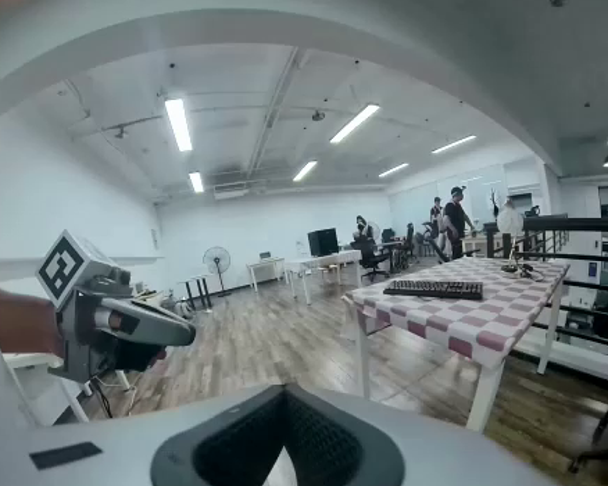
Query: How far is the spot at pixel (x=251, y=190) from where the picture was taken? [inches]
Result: about 254.7in
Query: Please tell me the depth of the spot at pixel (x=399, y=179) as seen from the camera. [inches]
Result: about 309.6in
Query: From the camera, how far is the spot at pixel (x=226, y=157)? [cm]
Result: about 494.9cm
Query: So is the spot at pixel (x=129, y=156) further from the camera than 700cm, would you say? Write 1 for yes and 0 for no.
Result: 0
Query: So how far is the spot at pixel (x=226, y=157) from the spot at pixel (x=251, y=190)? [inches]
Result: about 63.9in
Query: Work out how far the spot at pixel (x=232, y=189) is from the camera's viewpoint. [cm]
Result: about 618.9cm
